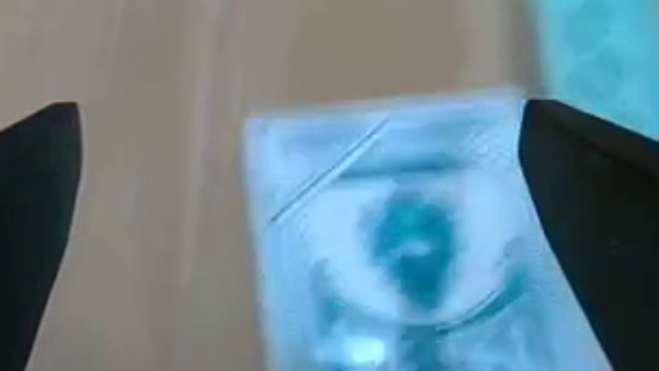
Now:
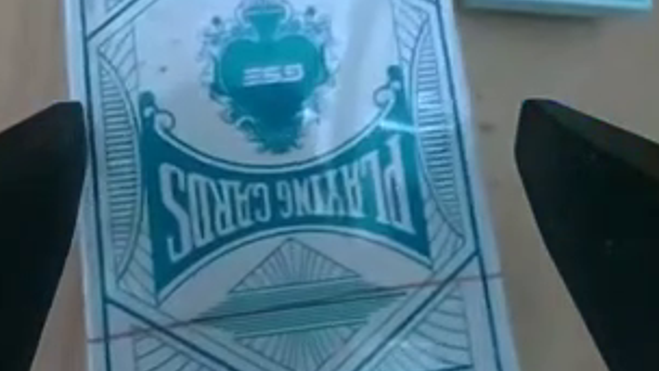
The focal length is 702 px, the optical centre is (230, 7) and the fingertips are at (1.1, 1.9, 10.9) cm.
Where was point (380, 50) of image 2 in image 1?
[492, 226]
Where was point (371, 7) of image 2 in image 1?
[484, 191]
